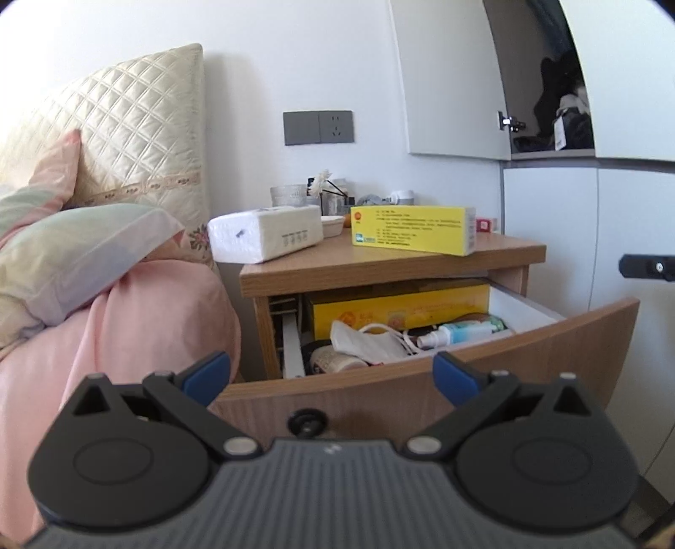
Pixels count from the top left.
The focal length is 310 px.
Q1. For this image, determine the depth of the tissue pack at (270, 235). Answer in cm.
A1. 35.1 cm.

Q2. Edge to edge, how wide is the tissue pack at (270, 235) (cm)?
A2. 5.9 cm.

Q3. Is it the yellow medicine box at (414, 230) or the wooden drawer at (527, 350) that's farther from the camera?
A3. The yellow medicine box.

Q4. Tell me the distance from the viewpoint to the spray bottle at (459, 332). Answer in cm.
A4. 38.5 cm.

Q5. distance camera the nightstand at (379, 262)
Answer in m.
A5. 0.330 m.

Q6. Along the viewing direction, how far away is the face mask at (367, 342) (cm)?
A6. 35.6 cm.

